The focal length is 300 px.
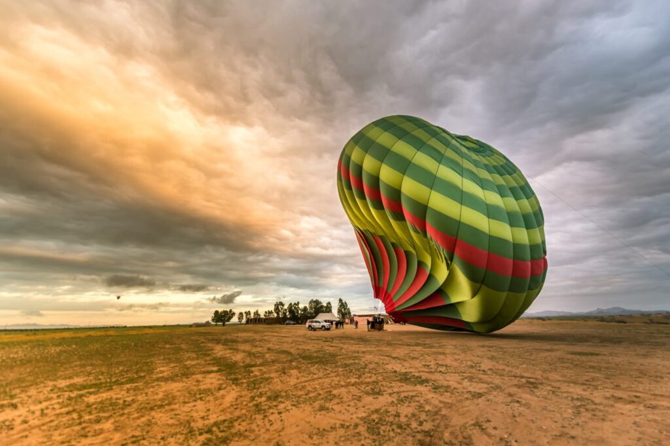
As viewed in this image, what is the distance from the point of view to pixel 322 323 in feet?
119

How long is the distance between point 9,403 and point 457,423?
10.3 m

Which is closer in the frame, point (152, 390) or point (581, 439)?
point (581, 439)

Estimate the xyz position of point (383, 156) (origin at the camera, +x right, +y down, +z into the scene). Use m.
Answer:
(3.19, -4.37, 19.97)

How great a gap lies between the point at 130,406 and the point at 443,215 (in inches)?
607

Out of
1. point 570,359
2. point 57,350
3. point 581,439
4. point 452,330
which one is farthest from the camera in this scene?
point 452,330

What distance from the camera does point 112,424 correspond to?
602 cm

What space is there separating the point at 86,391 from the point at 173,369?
3.06 m

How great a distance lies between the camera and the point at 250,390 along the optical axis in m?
8.15

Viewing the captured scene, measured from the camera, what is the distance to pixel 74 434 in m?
5.64

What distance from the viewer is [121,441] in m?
5.36

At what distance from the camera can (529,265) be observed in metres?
18.3

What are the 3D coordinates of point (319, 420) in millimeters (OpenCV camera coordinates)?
(-311, 3978, 6160)

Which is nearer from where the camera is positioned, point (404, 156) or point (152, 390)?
point (152, 390)

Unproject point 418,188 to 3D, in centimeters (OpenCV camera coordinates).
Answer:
(487, -202, 1780)

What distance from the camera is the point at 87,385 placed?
8.88 metres

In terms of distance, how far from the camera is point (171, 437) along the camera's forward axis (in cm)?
549

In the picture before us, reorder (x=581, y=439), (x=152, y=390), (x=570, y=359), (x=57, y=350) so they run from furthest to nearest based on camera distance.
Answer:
(x=57, y=350) > (x=570, y=359) > (x=152, y=390) > (x=581, y=439)

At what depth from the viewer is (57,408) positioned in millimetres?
6934

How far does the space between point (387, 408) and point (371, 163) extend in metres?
15.9

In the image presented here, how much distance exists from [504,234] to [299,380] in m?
14.3

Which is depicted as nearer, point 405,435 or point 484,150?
point 405,435

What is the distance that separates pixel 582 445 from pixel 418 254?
16.3 m
